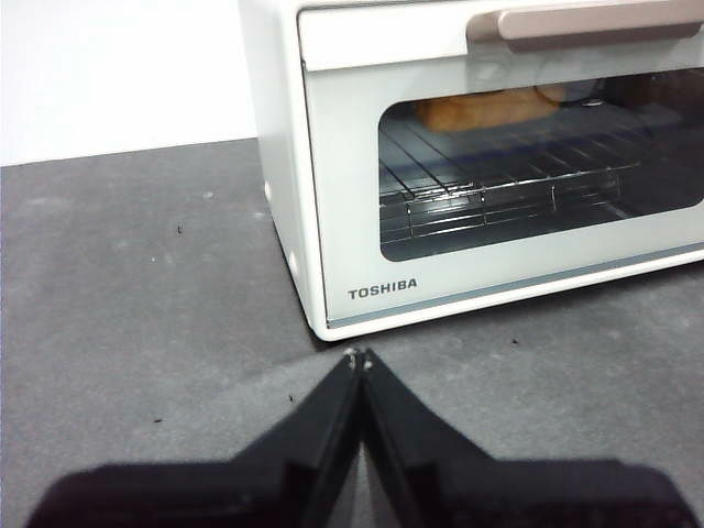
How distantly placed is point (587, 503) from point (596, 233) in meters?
0.294

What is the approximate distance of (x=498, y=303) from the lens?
12.28 inches

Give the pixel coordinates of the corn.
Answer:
[484, 108]

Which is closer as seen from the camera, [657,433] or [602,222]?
[657,433]

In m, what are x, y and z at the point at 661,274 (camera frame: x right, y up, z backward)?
(0.228, -0.007, -0.380)

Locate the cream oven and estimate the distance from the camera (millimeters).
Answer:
[331,165], 238 millimeters

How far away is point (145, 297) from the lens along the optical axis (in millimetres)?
373

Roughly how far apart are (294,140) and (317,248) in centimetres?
5.8

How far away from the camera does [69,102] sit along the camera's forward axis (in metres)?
0.622

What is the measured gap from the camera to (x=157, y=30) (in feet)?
1.995

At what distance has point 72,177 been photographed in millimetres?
583

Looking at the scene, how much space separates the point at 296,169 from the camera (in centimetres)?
23.9

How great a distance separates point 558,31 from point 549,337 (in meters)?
0.185

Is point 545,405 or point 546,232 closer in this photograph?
point 545,405

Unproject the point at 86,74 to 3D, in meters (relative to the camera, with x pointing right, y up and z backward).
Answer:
(-0.334, 0.232, -0.612)

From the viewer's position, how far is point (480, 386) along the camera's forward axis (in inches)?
11.35

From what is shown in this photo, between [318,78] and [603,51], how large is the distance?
0.467 feet

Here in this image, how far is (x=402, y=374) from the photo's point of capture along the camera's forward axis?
29.9 centimetres

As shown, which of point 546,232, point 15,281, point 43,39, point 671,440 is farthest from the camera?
point 43,39
